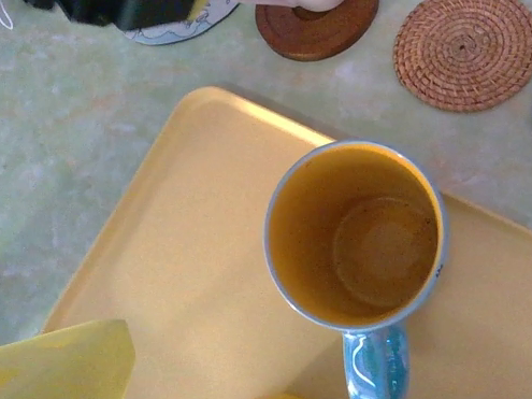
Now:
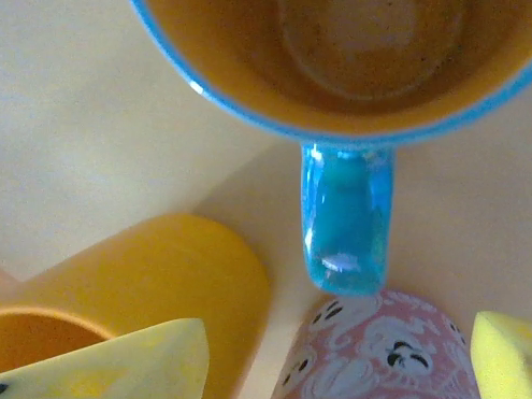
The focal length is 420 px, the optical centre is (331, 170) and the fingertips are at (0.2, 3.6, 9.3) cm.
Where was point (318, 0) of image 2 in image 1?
[355, 247]
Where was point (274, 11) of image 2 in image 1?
[331, 255]
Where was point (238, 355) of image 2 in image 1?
out of view
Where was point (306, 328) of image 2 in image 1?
out of view
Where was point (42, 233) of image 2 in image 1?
out of view
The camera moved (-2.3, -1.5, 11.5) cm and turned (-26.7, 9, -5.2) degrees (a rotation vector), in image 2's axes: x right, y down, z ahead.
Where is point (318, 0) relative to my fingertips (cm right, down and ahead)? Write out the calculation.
Match in image 1: (355, 247)
Lens distortion: small
With the camera's turn undone = (355, 247) rotated by (26.7, -9, 5.2) degrees = (289, 46)
Parallax in y = 46 - 0 = 46 px
Pixels from centre = 46 - 170 = -124 px
Depth = (focal length * move down - pixels from centre * move ahead) / parallax = (420 * (-1.5) - (-124) * 11.5) / 46 = (-630 - (-1426)) / 46 = 796 / 46 = 17.3 cm
Right of the camera = (x - centre x) * depth / focal length = (318 - 331) * 17.3 / 420 = -0.5 cm
Down from the camera = (y - centre y) * depth / focal length = (0 - 170) * 17.3 / 420 = -7.0 cm
From the fingertips = (right, down, depth) - fingertips = (-0.5, -7.0, 17.3) - (0.2, 3.6, 9.3) = (-0.7, -10.6, 8.0) cm
Would the fingertips close on that exact spot? no
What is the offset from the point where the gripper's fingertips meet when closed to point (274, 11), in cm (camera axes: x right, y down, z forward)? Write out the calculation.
Match in image 1: (331, 255)
Lens distortion: too large to triangulate
Depth by eye ≈ 16.4 cm
Right of the camera = (x - centre x) * depth / focal length = (274 - 331) * 16.4 / 420 = -2.2 cm
Down from the camera = (y - centre y) * depth / focal length = (11 - 170) * 16.4 / 420 = -6.2 cm
From the fingertips = (right, down, depth) - fingertips = (-2.2, -6.2, 16.4) - (0.2, 3.6, 9.3) = (-2.4, -9.8, 7.1) cm
Would the fingertips close on that exact spot? no
